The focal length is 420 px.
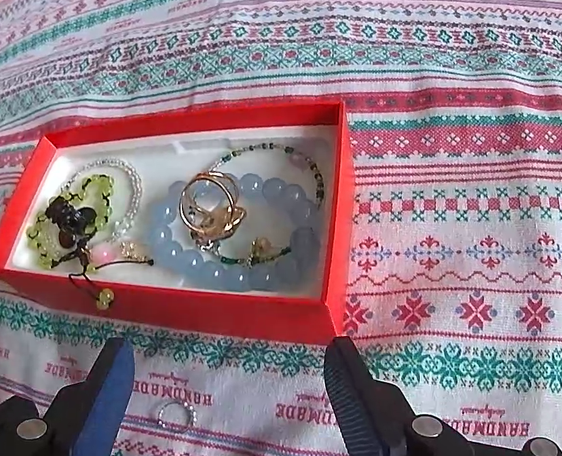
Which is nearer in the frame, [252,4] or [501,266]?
[501,266]

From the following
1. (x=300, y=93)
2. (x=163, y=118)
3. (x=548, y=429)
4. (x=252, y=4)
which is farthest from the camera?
(x=252, y=4)

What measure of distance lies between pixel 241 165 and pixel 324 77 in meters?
0.09

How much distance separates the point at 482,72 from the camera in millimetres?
225

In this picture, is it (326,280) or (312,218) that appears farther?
(312,218)

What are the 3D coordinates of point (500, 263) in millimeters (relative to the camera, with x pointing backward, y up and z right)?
(-176, -16, 104)

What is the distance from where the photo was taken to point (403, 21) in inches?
10.53

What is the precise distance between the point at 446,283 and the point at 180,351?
0.13 m

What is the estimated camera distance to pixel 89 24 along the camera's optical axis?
0.37m

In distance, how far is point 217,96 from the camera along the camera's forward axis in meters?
0.26

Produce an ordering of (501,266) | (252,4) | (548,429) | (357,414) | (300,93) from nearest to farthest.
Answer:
(357,414), (548,429), (501,266), (300,93), (252,4)

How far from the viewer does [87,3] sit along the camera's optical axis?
0.37m

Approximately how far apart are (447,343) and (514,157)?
0.355ft

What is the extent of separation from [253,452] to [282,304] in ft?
0.25

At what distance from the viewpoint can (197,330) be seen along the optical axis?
7.37 inches

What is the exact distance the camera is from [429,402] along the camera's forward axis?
154 mm

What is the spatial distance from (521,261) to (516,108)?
9.2 centimetres

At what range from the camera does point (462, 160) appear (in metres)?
0.21

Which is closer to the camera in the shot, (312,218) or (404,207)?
(312,218)

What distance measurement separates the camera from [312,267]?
15.5 centimetres

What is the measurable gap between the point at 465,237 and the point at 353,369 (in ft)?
0.39

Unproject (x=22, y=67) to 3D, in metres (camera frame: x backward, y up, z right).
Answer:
(-0.350, 0.172, -0.264)

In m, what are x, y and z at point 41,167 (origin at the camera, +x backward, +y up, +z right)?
(-0.221, 0.038, -0.144)
